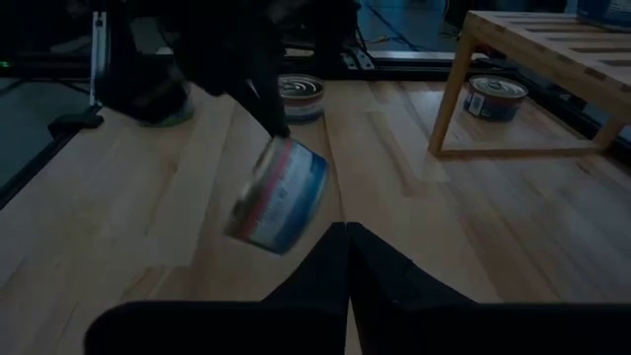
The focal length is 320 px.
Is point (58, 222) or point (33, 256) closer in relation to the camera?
point (33, 256)

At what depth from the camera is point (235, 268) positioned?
266 mm

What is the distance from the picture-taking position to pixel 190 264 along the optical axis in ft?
0.874

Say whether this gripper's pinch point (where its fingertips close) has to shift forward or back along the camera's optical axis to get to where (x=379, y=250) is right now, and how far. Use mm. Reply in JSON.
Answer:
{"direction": "back", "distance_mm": 28}

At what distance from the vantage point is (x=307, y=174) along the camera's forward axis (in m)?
0.211

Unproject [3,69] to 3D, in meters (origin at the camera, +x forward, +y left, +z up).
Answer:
(0.543, 0.539, 0.187)

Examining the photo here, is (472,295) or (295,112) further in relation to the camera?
(295,112)

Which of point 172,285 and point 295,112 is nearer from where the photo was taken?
point 172,285

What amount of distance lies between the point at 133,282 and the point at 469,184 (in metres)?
0.349

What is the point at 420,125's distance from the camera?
47.5 cm

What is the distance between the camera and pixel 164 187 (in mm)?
341

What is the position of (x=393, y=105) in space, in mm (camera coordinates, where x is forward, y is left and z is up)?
(527, -123, 122)

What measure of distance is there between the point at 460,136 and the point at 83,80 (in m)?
0.632

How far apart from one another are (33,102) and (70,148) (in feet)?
0.631

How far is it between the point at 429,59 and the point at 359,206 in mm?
469

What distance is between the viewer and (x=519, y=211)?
0.336 metres

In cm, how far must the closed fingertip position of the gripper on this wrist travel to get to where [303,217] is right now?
10.0

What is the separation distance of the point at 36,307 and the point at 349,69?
1.755 ft

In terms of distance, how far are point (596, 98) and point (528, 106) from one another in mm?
414

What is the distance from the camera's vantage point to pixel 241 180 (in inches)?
14.00

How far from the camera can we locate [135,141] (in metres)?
0.409

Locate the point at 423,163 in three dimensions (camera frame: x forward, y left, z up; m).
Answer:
(0.399, -0.130, 0.020)

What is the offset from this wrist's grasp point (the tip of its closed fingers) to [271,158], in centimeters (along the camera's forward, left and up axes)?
(9.7, 4.1, 3.2)

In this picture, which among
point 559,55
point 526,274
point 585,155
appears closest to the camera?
point 559,55

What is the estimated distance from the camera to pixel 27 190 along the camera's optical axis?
0.327 metres

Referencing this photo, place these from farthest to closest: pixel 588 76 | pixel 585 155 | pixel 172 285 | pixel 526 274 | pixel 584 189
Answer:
1. pixel 585 155
2. pixel 584 189
3. pixel 526 274
4. pixel 172 285
5. pixel 588 76

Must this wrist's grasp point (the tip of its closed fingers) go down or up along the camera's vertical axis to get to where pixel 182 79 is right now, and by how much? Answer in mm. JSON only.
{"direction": "up", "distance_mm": 98}
